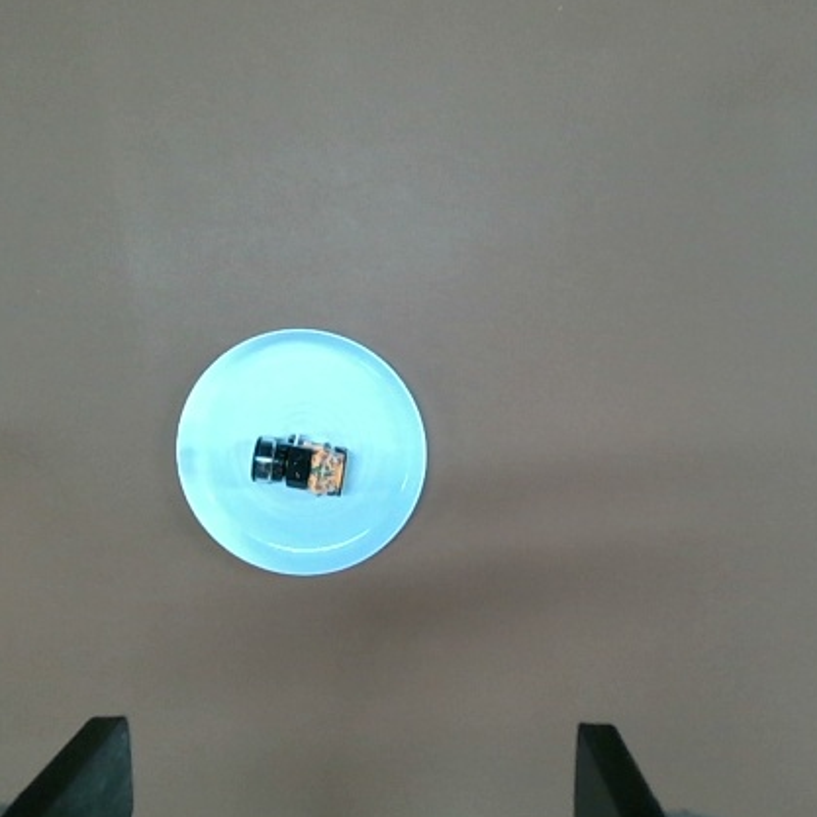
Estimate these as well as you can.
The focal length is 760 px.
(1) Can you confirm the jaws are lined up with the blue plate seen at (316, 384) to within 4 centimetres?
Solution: nope
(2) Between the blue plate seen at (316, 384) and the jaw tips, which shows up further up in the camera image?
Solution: the blue plate seen at (316, 384)
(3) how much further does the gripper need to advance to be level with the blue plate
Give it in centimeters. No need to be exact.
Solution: 41 centimetres
